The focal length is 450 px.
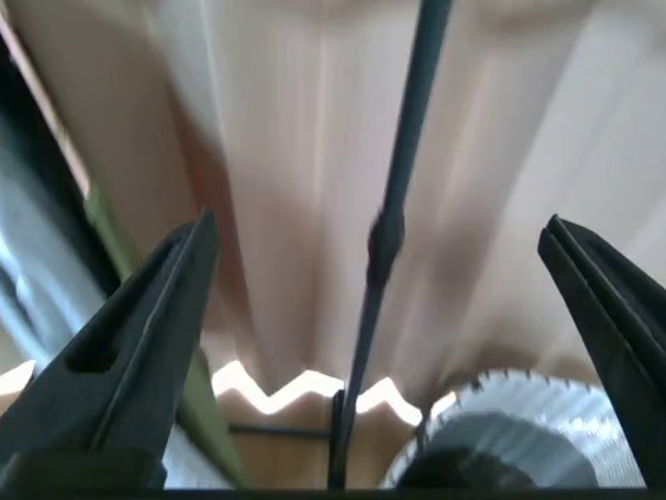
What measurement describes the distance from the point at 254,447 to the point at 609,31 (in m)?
0.98

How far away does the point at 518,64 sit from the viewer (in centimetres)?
50.5

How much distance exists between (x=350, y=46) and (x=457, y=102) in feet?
0.49

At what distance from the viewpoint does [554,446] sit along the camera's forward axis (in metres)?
0.84

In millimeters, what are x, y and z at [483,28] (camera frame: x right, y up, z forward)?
(160, 234, 471)

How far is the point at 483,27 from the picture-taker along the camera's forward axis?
470 mm

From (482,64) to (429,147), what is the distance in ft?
0.41

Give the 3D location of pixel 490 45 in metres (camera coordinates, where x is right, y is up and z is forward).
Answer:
(0.172, 0.223, 0.486)

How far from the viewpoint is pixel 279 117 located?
54.7 centimetres

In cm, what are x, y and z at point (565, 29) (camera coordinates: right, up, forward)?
(25.1, 23.7, 47.4)

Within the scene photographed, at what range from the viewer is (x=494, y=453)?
3.140 ft

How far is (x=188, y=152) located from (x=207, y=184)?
0.05 m

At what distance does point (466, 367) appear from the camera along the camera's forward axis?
999mm

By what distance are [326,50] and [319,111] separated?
0.255 feet

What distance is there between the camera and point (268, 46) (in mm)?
488

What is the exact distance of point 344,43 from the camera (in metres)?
0.48

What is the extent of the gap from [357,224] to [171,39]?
13.72 inches

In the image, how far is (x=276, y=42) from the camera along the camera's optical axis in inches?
19.14
